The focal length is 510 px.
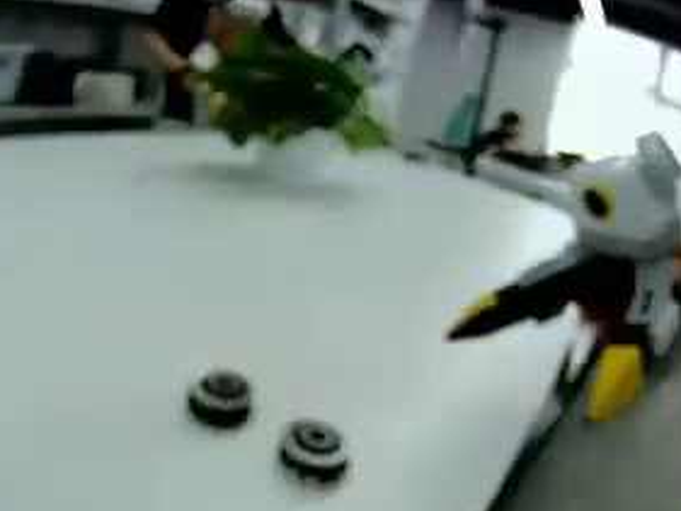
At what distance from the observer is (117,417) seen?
27.6 cm

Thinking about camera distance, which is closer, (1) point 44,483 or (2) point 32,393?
(1) point 44,483

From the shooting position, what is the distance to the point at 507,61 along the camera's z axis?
191.02 inches

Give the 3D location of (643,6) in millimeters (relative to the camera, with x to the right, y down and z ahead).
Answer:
(2777, -2289, 3675)

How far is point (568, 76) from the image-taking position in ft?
14.840

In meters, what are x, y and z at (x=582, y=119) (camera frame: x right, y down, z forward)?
(2.375, -1.356, 4.537)

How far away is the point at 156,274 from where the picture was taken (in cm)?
47.9

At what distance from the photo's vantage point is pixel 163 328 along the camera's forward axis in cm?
38.8

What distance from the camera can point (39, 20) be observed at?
1744 millimetres

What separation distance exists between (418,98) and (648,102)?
2.343m

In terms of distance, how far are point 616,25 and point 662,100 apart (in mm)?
830

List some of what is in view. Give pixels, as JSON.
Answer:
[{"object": "wheels", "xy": [219, 400]}]

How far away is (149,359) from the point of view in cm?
34.1

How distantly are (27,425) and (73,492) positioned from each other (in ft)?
0.206

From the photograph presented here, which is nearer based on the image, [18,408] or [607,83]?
[18,408]

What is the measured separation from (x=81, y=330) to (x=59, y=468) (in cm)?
15.1

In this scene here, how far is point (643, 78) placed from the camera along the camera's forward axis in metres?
4.140

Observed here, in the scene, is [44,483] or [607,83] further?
[607,83]
